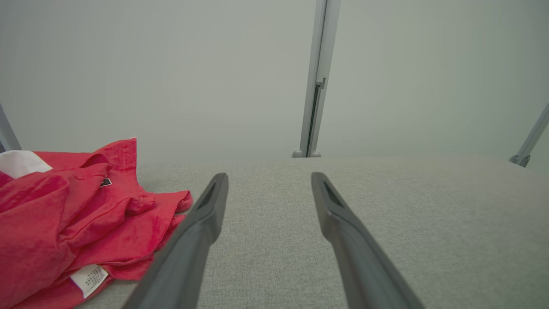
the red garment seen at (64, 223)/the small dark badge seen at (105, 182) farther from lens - The small dark badge.
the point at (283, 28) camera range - 23.9 in.
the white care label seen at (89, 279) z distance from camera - 7.4 in.
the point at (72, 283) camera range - 7.2 in.
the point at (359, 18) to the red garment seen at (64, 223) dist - 30.6 in.
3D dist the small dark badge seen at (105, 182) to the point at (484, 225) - 19.8 in.
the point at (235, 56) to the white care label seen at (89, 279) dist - 24.4 in.
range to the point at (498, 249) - 9.8 in.
